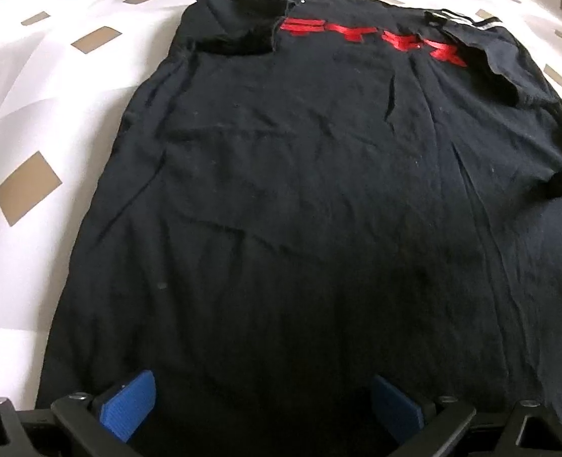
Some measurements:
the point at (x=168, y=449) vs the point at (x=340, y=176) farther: The point at (x=340, y=176).
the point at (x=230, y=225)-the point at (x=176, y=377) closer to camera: The point at (x=176, y=377).
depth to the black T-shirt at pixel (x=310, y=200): 0.194 m.
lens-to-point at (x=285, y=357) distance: 0.149 m.
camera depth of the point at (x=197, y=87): 0.241 m.
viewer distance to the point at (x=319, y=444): 0.130 m.
